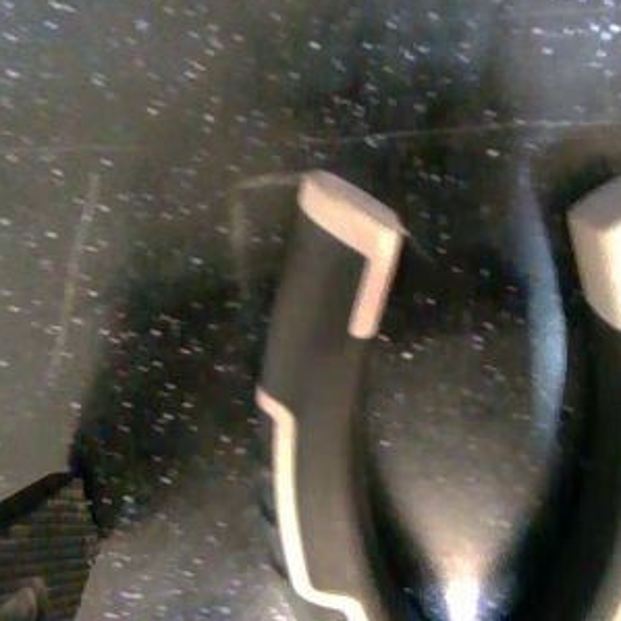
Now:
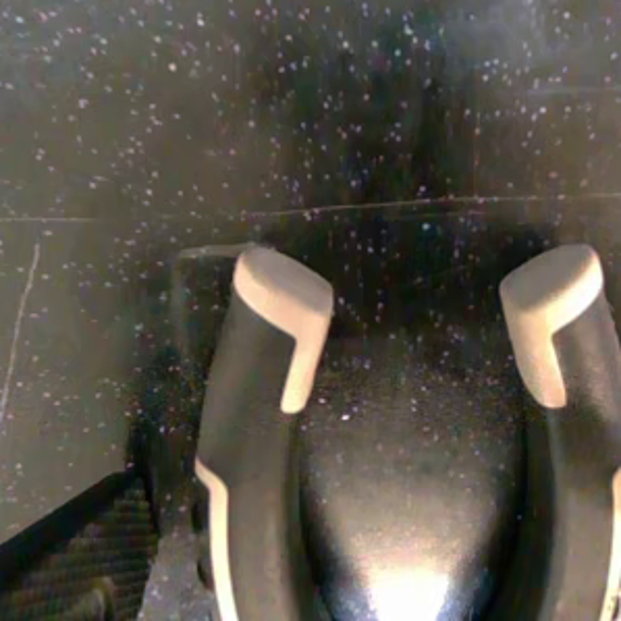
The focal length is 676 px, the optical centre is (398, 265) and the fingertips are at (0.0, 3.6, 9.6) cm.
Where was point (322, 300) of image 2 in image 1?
[392, 221]
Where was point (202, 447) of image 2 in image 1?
[267, 377]
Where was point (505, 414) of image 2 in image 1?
[570, 354]
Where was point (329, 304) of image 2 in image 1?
[398, 227]
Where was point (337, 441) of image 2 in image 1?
[399, 380]
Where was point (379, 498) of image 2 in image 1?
[441, 441]
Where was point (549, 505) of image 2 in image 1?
out of view
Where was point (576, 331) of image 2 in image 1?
out of view
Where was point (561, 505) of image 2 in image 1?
out of view
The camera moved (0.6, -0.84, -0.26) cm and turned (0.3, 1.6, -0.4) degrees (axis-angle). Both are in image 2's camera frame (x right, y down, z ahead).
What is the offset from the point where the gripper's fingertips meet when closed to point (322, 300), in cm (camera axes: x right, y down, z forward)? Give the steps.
Match in image 1: (392, 221)
Lens distortion: small
Without the rotation = (392, 221) rotated by (-0.3, -1.6, 0.4) degrees = (373, 224)
Shift in y = 224 - 300 = -76 px
Pixels from centre = 224 - 265 = -41 px
Depth = (focal length · move down - pixels from centre · move ahead) / shift = (676 · (-0.84) - (-41) · (-0.26)) / (-76) = (-567.84 - 10.66) / (-76) = -578.5 / (-76) = 7.6 cm
Right of the camera = (x - centre x) · depth / focal length = (322 - 398) · 7.6 / 676 = -0.9 cm
Down from the camera = (y - centre y) · depth / focal length = (300 - 265) · 7.6 / 676 = 0.4 cm
Offset = (right, down, depth) - fingertips = (-0.9, 0.4, 7.6) - (0.0, 3.6, 9.6) = (-0.9, -3.2, -2.0) cm
Between the fingers? no
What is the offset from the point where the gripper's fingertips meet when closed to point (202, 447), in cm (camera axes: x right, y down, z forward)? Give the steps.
Match in image 1: (267, 377)
Lens distortion: small
Without the rotation = (267, 377) rotated by (-0.3, -1.6, 0.4) degrees = (246, 380)
Shift in y = 380 - 447 = -67 px
Pixels from centre = 380 - 265 = 115 px
Depth = (focal length · move down - pixels from centre · move ahead) / shift = (676 · (-0.84) - 115 · (-0.26)) / (-67) = (-567.84 - (-29.9)) / (-67) = -537.94 / (-67) = 8.0 cm
Right of the camera = (x - centre x) · depth / focal length = (202 - 398) · 8.0 / 676 = -2.3 cm
Down from the camera = (y - centre y) · depth / focal length = (447 - 265) · 8.0 / 676 = 2.2 cm
Offset = (right, down, depth) - fingertips = (-2.3, 2.2, 8.0) - (0.0, 3.6, 9.6) = (-2.3, -1.4, -1.6) cm
Between the fingers? no
